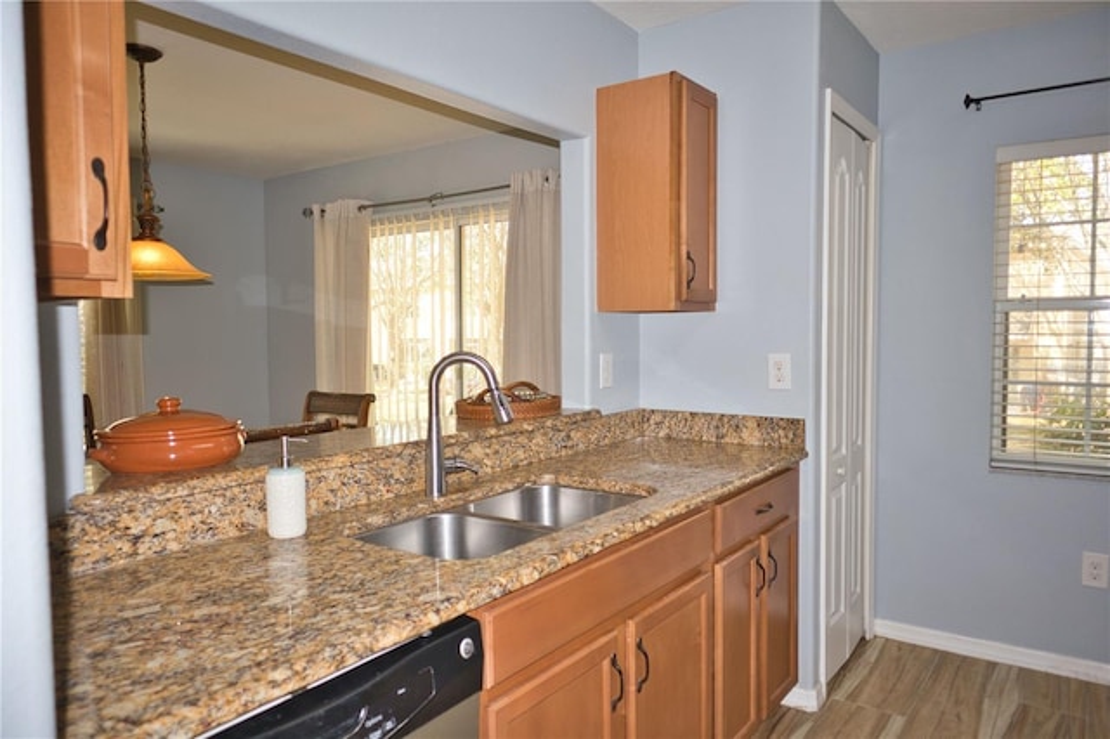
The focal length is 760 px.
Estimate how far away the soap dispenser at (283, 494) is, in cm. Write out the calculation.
Endpoints: (285, 435), (287, 540)
Real span ~ 20.8 cm
Span in pixels = sqrt((287 - 285)**2 + (540 - 435)**2) = 105 px
Depth = focal length * real span / span in pixels = 760 * 20.8 / 105 = 150.6 cm
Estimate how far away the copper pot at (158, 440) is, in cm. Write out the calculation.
Endpoints: (95, 437), (245, 433)
Real span ~ 30.2 cm
Span in pixels = sqrt((245 - 95)**2 + (437 - 433)**2) = 150 px
Depth = focal length * real span / span in pixels = 760 * 30.2 / 150 = 153.0 cm
